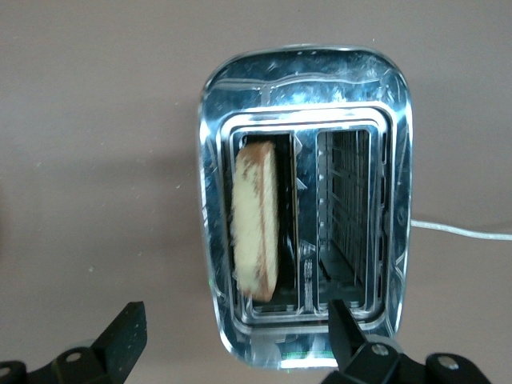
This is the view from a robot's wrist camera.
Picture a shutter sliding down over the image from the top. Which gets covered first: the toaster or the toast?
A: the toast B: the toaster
B: the toaster
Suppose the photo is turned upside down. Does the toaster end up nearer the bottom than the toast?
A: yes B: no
A: yes
